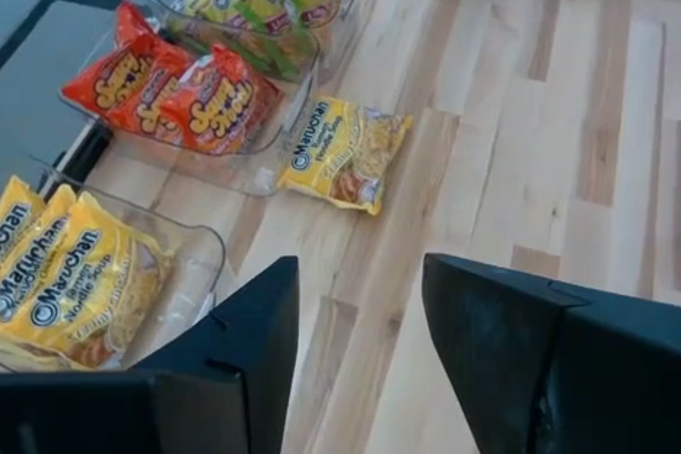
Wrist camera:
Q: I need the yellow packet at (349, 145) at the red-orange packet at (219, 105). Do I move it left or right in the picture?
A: left
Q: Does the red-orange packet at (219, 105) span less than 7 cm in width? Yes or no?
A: no
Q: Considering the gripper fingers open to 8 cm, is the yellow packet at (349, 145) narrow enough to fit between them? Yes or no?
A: no
